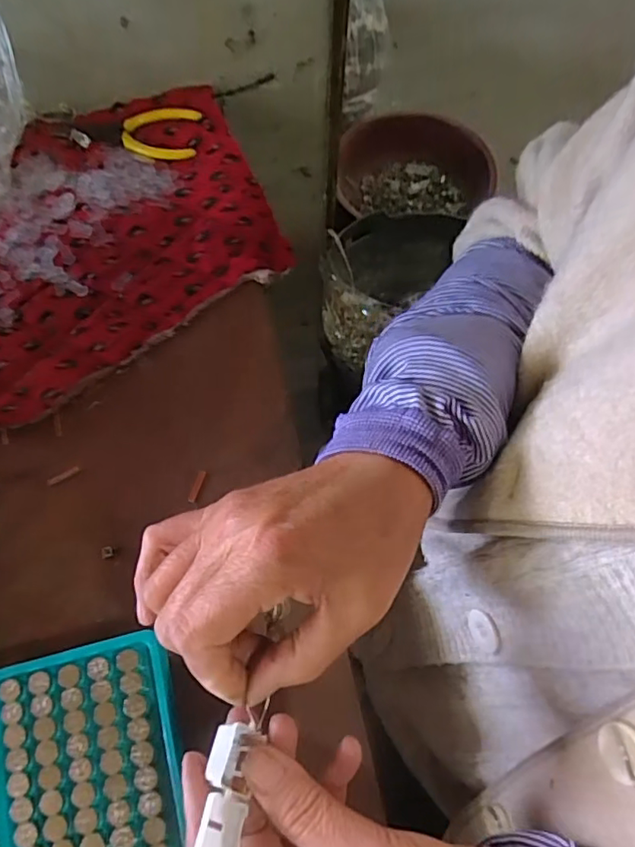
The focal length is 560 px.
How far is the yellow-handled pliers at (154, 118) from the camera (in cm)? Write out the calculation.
Edge pixels: (122, 120), (202, 120)
Physical size across the view ≈ 6.6 cm
Apparent size = 202 - 122 = 80 px
Depth = focal length * physical size / apparent size = 560 * 6.6 / 80 = 46.2 cm
